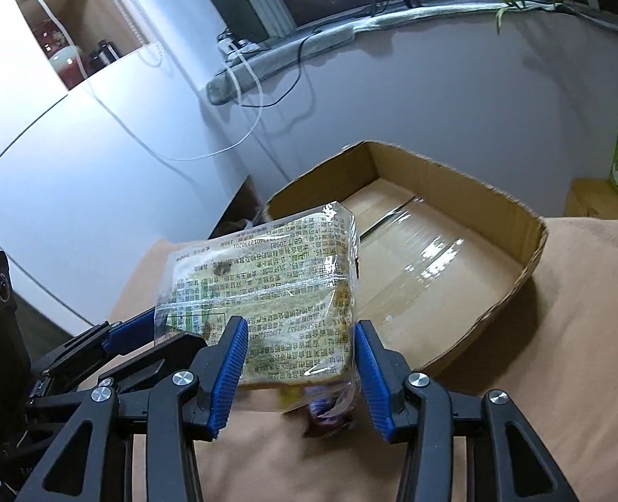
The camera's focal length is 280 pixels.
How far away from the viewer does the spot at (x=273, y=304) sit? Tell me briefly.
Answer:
Somewhere near 12.2 cm.
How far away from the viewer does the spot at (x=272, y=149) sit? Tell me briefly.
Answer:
Somewhere near 75.9 cm.
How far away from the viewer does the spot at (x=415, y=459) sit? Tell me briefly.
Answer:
Somewhere near 4.7 cm.
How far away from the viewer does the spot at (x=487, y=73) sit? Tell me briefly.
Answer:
Somewhere near 40.7 cm.
